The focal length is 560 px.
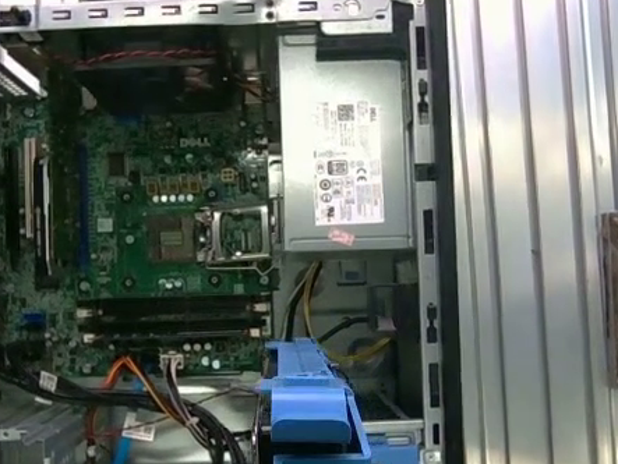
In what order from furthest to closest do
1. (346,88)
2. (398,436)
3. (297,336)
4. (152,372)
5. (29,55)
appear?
(297,336) > (152,372) > (29,55) > (346,88) > (398,436)

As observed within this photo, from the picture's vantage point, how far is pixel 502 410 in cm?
50.3

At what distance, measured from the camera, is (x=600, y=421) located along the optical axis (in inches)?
19.97

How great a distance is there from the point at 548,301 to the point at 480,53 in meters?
0.236

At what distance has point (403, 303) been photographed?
0.342 meters

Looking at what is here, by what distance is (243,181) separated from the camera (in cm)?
48.0

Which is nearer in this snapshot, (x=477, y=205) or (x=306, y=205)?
(x=306, y=205)

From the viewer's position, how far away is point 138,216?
0.475 meters

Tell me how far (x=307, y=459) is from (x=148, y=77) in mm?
306

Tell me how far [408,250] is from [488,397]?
0.756 ft

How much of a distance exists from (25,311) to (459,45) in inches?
18.03

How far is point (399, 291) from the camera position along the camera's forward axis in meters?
0.344

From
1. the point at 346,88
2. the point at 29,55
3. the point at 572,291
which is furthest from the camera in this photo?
the point at 572,291

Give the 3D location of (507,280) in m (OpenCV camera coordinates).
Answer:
(0.180, 0.045, 0.515)

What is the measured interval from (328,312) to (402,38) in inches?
9.29

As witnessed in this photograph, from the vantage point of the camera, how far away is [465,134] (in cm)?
52.6

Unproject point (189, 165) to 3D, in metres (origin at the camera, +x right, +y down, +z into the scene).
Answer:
(-0.105, -0.058, 0.483)

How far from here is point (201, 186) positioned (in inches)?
18.93

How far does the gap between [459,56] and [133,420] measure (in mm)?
429

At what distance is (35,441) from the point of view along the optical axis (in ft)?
1.074

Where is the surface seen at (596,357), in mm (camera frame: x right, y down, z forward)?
(261, 115, 513)

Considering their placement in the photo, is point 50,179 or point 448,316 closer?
point 448,316

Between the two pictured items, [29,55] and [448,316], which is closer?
[448,316]
